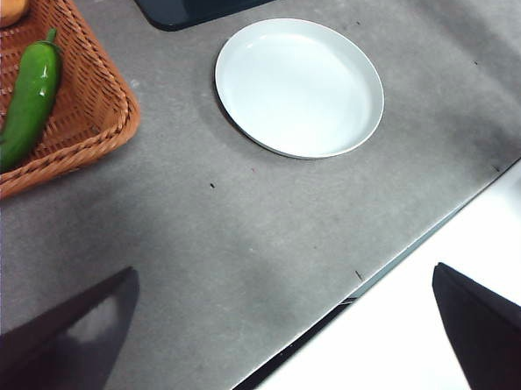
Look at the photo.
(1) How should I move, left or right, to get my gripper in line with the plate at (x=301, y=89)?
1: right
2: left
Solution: 1
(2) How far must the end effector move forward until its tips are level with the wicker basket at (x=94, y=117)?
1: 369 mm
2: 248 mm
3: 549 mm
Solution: 2
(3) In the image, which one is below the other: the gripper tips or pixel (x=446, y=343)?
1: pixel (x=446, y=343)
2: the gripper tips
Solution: 1
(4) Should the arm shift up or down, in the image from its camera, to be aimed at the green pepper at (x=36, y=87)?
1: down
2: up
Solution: 2
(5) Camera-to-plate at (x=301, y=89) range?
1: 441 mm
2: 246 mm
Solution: 1
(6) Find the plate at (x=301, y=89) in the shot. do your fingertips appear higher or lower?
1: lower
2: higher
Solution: 1
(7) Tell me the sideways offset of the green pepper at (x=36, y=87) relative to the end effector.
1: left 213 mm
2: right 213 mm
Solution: 1
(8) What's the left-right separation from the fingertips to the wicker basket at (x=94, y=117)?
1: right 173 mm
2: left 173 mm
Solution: 2
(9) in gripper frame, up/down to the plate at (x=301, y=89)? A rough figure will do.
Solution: Up 11 mm
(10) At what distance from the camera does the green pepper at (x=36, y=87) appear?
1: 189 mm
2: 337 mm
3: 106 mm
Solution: 2
